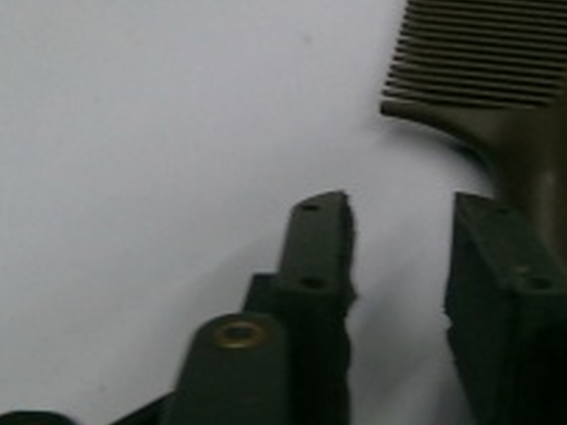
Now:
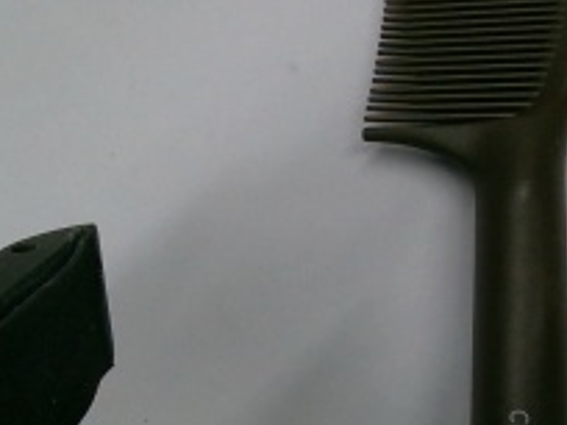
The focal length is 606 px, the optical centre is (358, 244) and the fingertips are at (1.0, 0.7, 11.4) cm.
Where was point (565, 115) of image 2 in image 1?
out of view
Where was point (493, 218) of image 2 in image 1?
[517, 199]
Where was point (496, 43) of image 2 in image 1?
[521, 38]
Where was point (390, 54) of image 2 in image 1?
[414, 36]
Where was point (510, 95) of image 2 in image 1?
[532, 90]
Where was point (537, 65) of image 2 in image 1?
[560, 65]
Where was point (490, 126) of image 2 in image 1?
[513, 114]
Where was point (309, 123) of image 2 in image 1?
[321, 94]
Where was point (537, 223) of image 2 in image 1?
[563, 210]
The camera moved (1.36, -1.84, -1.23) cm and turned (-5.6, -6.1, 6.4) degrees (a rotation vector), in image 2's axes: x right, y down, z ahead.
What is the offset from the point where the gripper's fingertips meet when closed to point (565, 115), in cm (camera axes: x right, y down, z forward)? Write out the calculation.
Match in image 1: out of view, so can't triangulate
Depth by eye ≈ 13.4 cm
Right of the camera = (x - centre x) · depth / focal length = (565 - 358) · 13.4 / 606 = 4.6 cm
Down from the camera = (y - centre y) · depth / focal length = (115 - 244) · 13.4 / 606 = -2.9 cm
From the fingertips = (right, down, depth) - fingertips = (4.6, -2.9, 13.4) - (1.0, 0.7, 11.4) = (3.6, -3.6, 2.0) cm
Between the fingers? no
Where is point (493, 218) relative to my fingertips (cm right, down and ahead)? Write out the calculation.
Match in image 1: (517, 199)
Lens distortion: small
Without the rotation = (517, 199) rotated by (5.6, 6.1, -6.4) degrees = (581, 114)
Parallax in y = 114 - 218 = -104 px
Pixels from centre = 114 - 244 = -130 px
Depth = (focal length · move down - pixels from centre · move ahead) / parallax = (606 · (-1.84) - (-130) · (-1.23)) / (-104) = (-1115.04 - 159.9) / (-104) = -1274.94 / (-104) = 12.3 cm
Right of the camera = (x - centre x) · depth / focal length = (493 - 358) · 12.3 / 606 = 2.7 cm
Down from the camera = (y - centre y) · depth / focal length = (218 - 244) · 12.3 / 606 = -0.5 cm
From the fingertips = (right, down, depth) - fingertips = (2.7, -0.5, 12.3) - (1.0, 0.7, 11.4) = (1.7, -1.2, 0.9) cm
Between the fingers? maybe
